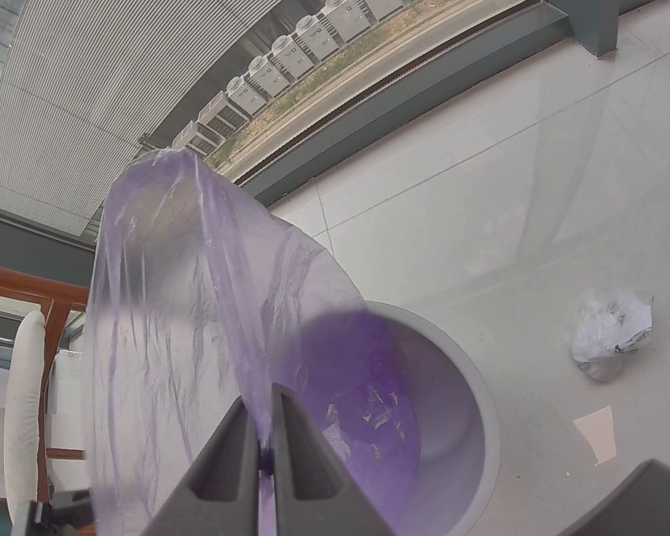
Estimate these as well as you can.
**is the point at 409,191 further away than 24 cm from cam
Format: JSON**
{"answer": true}

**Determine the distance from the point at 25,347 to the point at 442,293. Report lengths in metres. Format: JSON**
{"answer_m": 0.630}

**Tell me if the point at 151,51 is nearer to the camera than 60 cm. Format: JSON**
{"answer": true}

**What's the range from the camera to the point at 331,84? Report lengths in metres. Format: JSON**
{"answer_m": 0.499}

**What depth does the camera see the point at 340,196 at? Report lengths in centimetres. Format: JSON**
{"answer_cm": 56.5}

